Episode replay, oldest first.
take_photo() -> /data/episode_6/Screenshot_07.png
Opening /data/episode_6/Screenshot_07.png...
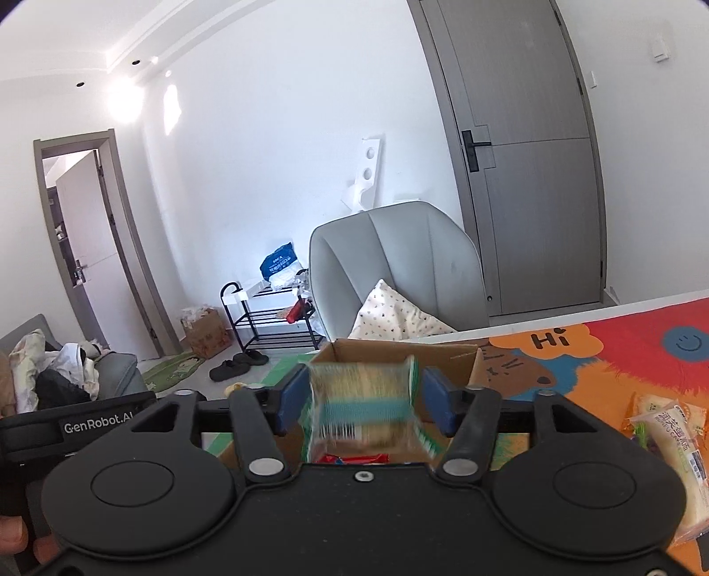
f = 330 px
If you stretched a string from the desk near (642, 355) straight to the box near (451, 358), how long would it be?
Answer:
0.3 m
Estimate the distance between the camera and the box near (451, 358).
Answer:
0.3 m
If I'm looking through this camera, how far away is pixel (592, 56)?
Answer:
1.0 m
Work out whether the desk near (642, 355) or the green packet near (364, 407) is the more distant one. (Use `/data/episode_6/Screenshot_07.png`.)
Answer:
the desk
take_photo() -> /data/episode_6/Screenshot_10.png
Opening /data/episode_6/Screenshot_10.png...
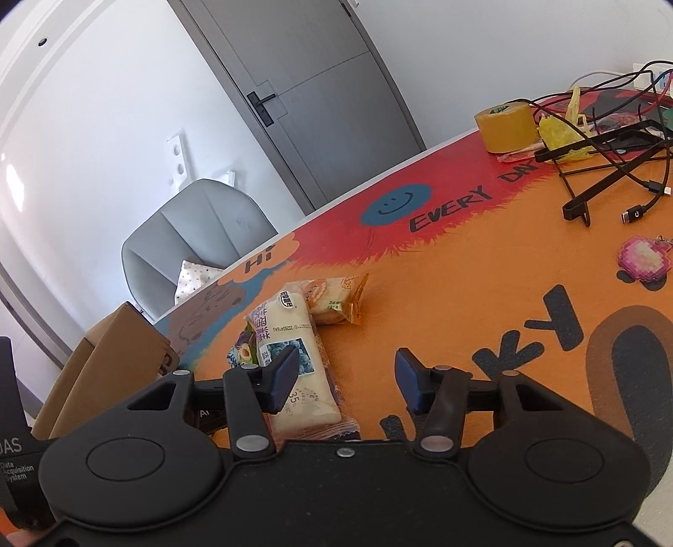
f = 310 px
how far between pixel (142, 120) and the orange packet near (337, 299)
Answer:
1.9 m
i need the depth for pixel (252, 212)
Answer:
0.9 m
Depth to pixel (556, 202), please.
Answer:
0.2 m
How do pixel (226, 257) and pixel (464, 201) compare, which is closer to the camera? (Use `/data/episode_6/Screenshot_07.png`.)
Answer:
pixel (464, 201)
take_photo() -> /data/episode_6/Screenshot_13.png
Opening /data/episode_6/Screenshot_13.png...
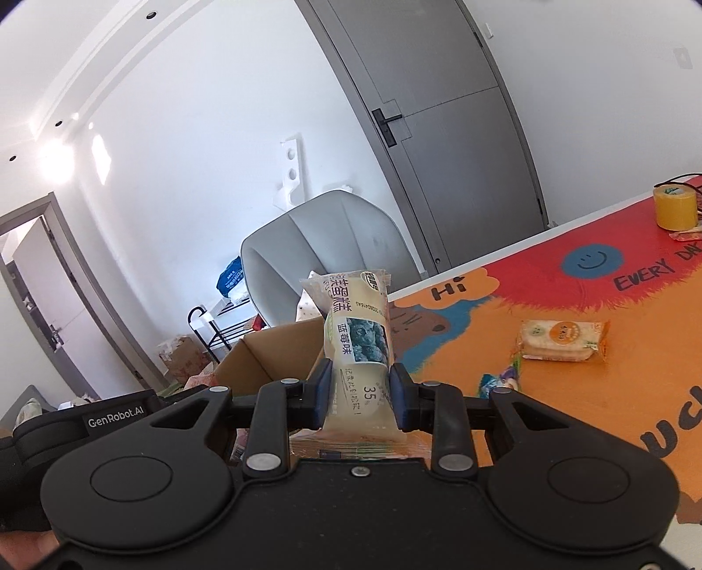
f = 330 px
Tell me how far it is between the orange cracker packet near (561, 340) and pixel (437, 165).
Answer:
1.7 m
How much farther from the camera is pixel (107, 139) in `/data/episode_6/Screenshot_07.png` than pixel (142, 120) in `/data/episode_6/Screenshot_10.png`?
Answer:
0.4 m
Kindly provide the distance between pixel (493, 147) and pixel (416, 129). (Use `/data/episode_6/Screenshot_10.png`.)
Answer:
1.6 m
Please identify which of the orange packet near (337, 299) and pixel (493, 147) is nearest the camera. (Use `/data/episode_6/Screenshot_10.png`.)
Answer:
the orange packet near (337, 299)
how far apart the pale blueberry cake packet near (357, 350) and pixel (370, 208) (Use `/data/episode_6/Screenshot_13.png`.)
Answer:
0.8 m
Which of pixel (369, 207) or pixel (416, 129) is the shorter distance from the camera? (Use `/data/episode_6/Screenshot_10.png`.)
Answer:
pixel (369, 207)
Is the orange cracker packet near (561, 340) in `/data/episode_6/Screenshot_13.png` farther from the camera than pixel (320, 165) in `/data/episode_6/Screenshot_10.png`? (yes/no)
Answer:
no
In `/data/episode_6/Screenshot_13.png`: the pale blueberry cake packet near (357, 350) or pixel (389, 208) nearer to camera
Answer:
the pale blueberry cake packet near (357, 350)
